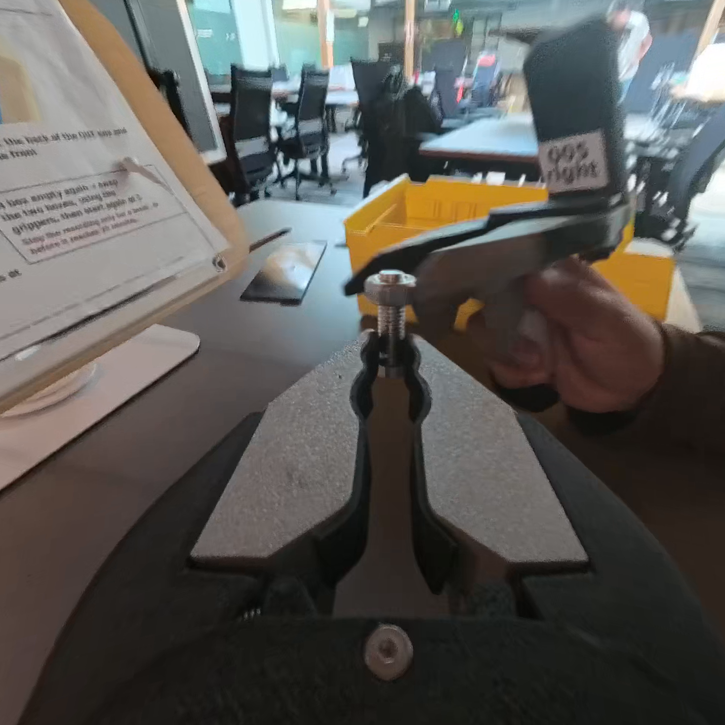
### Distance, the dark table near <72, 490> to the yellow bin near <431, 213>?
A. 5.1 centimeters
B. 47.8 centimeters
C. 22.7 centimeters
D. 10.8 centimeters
B

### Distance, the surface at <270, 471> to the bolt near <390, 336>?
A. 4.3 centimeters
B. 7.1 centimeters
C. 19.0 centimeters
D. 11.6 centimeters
B

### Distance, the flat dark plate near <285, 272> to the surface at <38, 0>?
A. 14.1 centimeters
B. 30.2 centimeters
B

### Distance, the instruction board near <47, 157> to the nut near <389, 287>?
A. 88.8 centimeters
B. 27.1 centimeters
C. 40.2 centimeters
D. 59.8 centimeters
B

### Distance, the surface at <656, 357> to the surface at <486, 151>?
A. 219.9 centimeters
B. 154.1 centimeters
B

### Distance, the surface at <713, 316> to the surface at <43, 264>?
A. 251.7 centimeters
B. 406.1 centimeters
A

